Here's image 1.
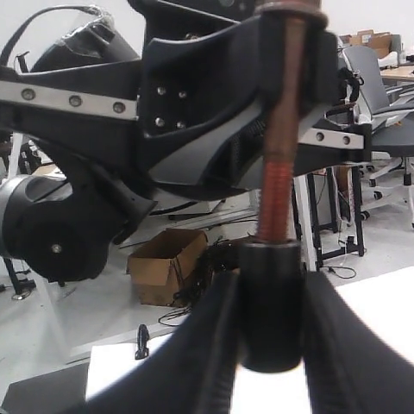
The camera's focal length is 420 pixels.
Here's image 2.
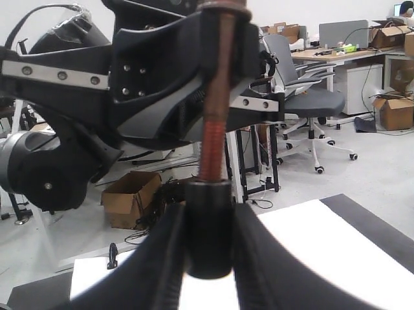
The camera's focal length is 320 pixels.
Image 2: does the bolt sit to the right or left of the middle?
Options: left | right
left
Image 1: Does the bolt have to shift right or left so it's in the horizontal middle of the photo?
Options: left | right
right
